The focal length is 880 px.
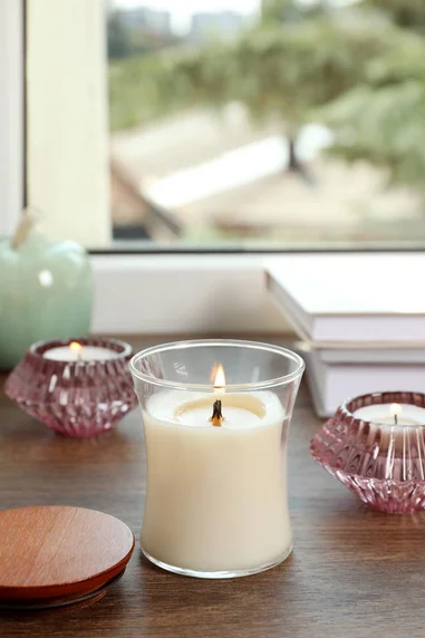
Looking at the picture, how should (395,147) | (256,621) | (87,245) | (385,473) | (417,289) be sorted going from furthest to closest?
(395,147), (87,245), (417,289), (385,473), (256,621)

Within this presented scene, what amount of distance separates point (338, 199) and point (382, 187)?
20 cm

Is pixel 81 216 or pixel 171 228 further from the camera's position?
pixel 171 228

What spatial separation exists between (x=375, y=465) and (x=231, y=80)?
380 centimetres

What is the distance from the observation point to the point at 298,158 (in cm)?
408

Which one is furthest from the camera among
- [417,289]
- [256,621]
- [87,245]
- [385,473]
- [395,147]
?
[395,147]

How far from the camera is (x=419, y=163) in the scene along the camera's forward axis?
12.8 feet

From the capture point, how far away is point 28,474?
63cm

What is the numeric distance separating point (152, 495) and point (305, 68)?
390 cm

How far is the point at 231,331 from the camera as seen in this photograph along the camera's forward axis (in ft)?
3.41

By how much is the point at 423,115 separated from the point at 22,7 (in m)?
3.10

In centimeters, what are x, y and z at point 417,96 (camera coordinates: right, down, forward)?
(90, -98, 390)

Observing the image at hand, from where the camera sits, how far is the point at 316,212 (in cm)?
398

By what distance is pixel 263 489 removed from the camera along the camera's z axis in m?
0.48

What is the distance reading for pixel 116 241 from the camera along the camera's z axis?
122cm

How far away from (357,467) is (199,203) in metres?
3.55

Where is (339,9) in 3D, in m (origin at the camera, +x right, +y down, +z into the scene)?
(0.60, -1.45, 4.15)

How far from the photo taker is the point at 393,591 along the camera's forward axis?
0.46m

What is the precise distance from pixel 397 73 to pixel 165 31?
107 centimetres

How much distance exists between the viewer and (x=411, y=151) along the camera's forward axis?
3864 millimetres

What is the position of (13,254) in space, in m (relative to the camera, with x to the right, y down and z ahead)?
(-0.20, -0.06, 0.87)
